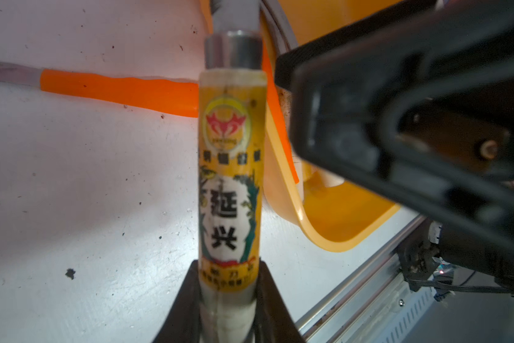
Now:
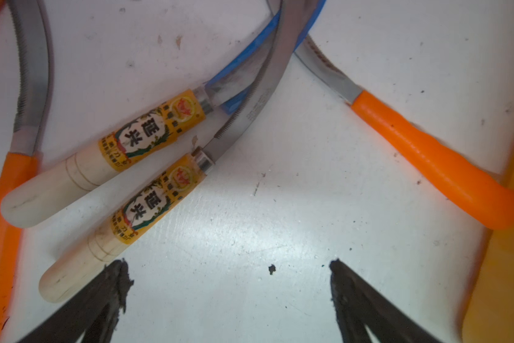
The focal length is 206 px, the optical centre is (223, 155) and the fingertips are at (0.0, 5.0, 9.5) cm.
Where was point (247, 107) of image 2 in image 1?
out of view
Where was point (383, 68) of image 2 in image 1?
[59, 43]
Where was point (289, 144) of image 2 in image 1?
[2, 153]
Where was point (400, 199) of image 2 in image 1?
[156, 138]
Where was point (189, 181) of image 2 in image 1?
out of view
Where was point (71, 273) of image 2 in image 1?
out of view
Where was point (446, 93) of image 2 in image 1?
[135, 39]
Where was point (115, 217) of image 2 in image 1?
out of view
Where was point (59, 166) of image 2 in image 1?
out of view
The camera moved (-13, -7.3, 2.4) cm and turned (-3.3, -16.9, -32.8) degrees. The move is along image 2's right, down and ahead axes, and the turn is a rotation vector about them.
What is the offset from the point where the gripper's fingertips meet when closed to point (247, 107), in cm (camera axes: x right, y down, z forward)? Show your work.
In image 1: out of view, so can't triangulate
Depth by eye ≈ 13.9 cm
Right of the camera = (x − centre x) × depth ÷ focal length = (247 − 223) × 13.9 ÷ 206 = 1.6 cm
Down from the camera = (y − centre y) × depth ÷ focal length = (107 − 155) × 13.9 ÷ 206 = -3.2 cm
Offset = (right, down, depth) − fingertips = (1.6, -3.2, 13.9) − (0.0, 5.0, 9.5) = (1.6, -8.2, 4.4) cm
Between the fingers? no
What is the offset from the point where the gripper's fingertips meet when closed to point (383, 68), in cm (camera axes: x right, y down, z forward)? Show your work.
In image 1: (59, 43)
Lens distortion: small
Corrected for the turn = (59, 43) rotated by (3.3, 16.9, 32.8) degrees = (212, -8)
Parallax in x = 212 − 383 = -171 px
Pixels from centre = 212 − 223 = -11 px
Depth = (focal length × move right − pixels from centre × move ahead) ÷ parallax = (206 × (-13) − (-11) × 2.4) ÷ (-171) = (-2678 − (-26.4)) ÷ (-171) = -2651.6 ÷ (-171) = 15.5 cm
Right of the camera ≈ 12.1 cm
Down from the camera ≈ -6.1 cm
Offset = (right, down, depth) − fingertips = (12.1, -6.1, 15.5) − (0.0, 5.0, 9.5) = (12.1, -11.1, 6.0) cm
Between the fingers? no
